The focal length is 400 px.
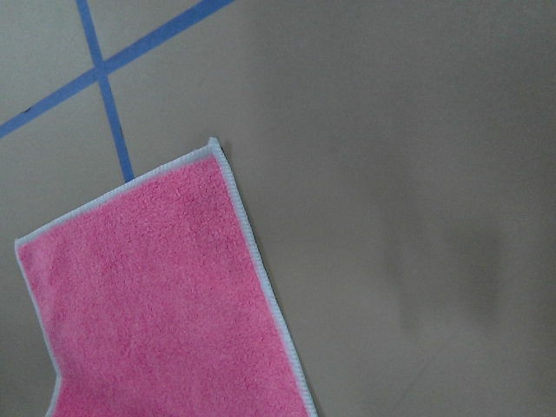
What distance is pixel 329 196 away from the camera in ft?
0.715

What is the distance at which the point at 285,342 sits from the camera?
24.2 centimetres

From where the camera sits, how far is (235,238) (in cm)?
24.8

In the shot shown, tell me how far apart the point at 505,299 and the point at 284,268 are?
0.114m

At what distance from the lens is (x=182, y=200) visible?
26.4 cm

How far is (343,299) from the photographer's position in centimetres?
22.3

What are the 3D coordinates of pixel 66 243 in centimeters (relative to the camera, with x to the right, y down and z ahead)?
(-17.3, 3.0, 32.7)

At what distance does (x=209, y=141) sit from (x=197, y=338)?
0.437 feet

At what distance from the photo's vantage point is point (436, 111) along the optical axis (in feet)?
0.614

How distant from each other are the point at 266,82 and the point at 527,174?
13.8 cm

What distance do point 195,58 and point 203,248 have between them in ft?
0.392

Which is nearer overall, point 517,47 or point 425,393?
point 517,47

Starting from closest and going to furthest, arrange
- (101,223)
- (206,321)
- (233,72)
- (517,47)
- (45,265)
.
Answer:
(517,47)
(233,72)
(206,321)
(101,223)
(45,265)

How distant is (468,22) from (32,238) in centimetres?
36.3

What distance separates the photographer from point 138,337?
0.300 meters

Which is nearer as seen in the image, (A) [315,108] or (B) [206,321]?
(A) [315,108]

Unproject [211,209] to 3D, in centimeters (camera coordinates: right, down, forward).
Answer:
(-4.2, 0.2, 25.4)

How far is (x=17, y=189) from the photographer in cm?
35.3

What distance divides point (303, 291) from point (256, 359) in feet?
0.190

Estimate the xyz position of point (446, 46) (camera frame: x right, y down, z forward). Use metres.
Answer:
(0.076, -0.073, 0.182)

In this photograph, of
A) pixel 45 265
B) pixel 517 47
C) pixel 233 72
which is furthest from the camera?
pixel 45 265

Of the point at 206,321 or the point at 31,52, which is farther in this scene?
the point at 31,52

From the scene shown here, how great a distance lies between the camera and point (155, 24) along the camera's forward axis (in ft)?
0.839
